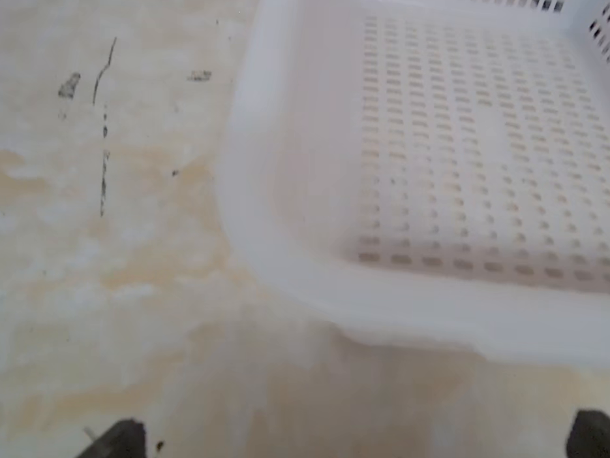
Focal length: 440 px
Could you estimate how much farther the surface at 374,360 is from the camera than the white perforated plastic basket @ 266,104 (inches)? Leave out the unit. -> 2.6
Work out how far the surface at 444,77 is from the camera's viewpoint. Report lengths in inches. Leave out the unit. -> 11.7
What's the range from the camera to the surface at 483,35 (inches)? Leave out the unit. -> 12.9
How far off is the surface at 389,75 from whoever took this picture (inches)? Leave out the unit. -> 11.5
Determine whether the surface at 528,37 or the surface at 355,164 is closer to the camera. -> surface at 355,164
